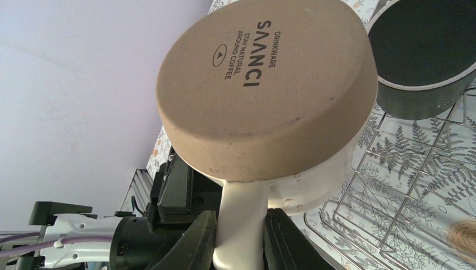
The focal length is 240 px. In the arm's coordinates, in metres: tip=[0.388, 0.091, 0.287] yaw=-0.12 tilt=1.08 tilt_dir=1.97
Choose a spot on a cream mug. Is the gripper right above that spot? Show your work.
Cream mug: pixel (266, 81)
Where the gripper would land: (412, 237)
Offset right in the image ≈ 0.028 m, ignoring height (the point only appears left of the landing spot because of the viewpoint)
Offset up in the image ≈ 0.046 m
Image right, in the arm's axes = (cos(yaw), sin(yaw)) = (cos(-0.12), sin(-0.12)) = (0.993, -0.120)
Image up, in the arm's axes = (-sin(yaw), cos(yaw)) = (0.120, 0.993)
Move = offset right × image right + offset up × image up = 0.028 × (0.993, -0.120) + 0.046 × (0.120, 0.993) = (0.033, 0.042) m
Goal = tip + move = (0.388, 0.091) + (0.033, 0.042) = (0.421, 0.133) m
Length of the move = √(0.033² + 0.042²) = 0.053 m
Lined up (within 0.02 m)? 0.053 ≥ 0.02, so no
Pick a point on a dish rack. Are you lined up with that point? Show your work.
Dish rack: pixel (396, 223)
Where the gripper would land: (412, 237)
Offset right in the image ≈ -0.012 m
Offset up in the image ≈ 0.017 m
Image right, in the arm's axes = (cos(yaw), sin(yaw)) = (cos(-0.12), sin(-0.12)) = (0.993, -0.120)
Image up, in the arm's axes = (-sin(yaw), cos(yaw)) = (0.120, 0.993)
Move = offset right × image right + offset up × image up = -0.012 × (0.993, -0.120) + 0.017 × (0.120, 0.993) = (-0.010, 0.018) m
Goal = tip + move = (0.388, 0.091) + (-0.010, 0.018) = (0.378, 0.109) m
Length of the move = √((-0.010)² + 0.018²) = 0.021 m
Lined up (within 0.02 m)? 0.021 ≥ 0.02, so no
